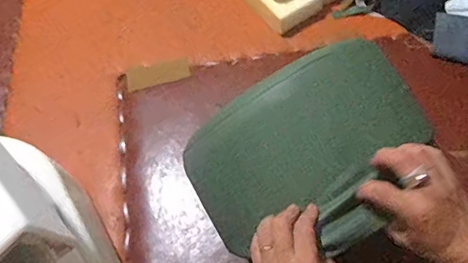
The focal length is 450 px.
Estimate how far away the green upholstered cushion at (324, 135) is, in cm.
66.4
